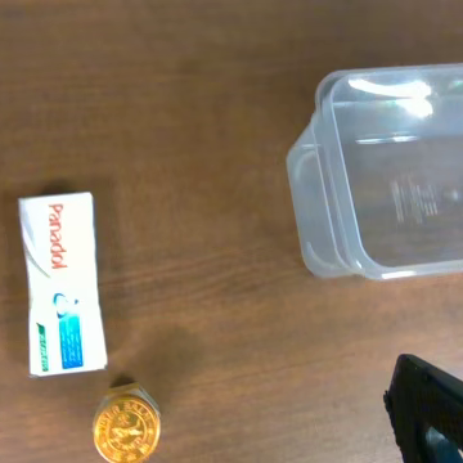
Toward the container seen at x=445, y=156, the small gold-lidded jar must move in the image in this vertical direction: up.
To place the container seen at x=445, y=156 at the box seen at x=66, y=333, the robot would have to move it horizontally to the left in the image.
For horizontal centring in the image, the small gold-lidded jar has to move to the right.
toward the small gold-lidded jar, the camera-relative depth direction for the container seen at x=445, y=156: closer
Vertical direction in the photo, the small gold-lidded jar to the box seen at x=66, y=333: up.
